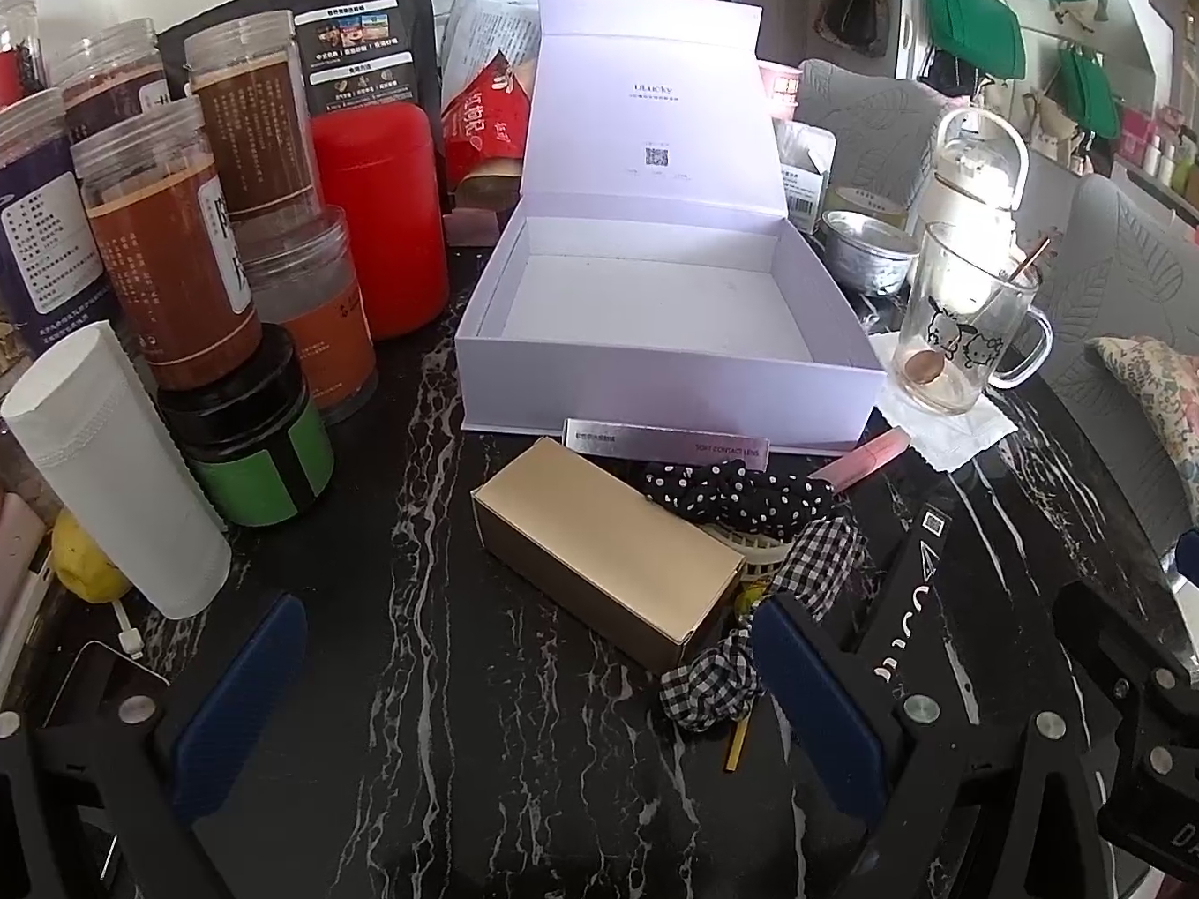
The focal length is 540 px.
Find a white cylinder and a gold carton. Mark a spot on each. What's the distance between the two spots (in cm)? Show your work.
White cylinder: at (121, 483), depth ≈ 16.4 cm
Gold carton: at (605, 554), depth ≈ 18.9 cm
Gap in the image plane ≈ 18.4 cm
Depth gap = 18.9 − 16.4 = 2.5 cm
Straight-line distance = √(gap in the image plane² + depth gap²) = √(18.4² + 2.5²) = 18.6 cm
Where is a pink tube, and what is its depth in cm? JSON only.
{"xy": [865, 458], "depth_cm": 24.7}
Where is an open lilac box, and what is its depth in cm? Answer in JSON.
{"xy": [668, 298], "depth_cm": 38.6}
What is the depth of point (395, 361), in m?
0.348
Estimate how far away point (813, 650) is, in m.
0.082
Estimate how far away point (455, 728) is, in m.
0.178
